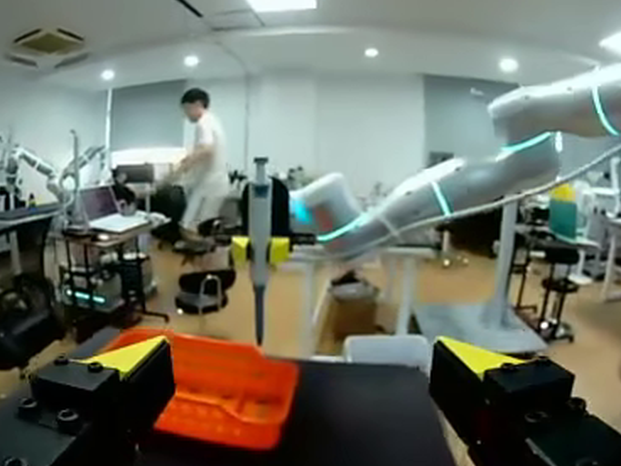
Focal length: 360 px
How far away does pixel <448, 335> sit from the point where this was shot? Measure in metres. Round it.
2.1

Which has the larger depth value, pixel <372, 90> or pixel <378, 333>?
pixel <372, 90>

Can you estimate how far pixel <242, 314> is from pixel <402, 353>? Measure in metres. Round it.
1.4

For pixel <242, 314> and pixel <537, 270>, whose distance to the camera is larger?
pixel <537, 270>

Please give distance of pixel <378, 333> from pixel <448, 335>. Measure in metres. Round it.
0.5

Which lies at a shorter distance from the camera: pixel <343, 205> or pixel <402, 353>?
pixel <343, 205>

